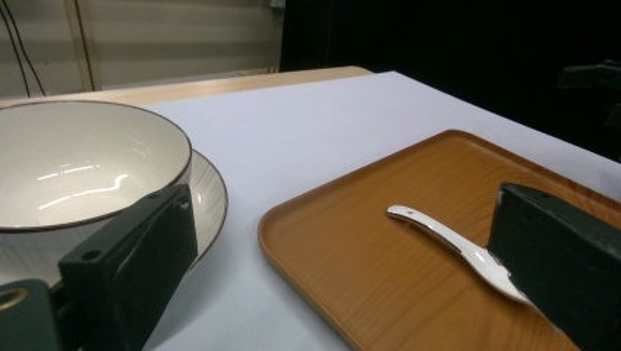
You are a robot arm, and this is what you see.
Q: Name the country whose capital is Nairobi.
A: Nairobi is the capital of Kenya.
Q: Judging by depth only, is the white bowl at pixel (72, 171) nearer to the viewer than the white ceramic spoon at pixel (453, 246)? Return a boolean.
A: true
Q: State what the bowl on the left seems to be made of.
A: Glazed ceramic
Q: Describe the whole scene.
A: A table with a white covering holds a cream bowl with a dark rim on a matching plate at the left, and a brown tray with a white spoon on it at the right. The dark jaws of a gripper reach in from both sides. Behind the table are a pale surface on the left and a black area on the right.
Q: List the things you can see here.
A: There is a bowl, a plate, a tray, a spoon, a white-covered table and the dark jaws of a gripper.
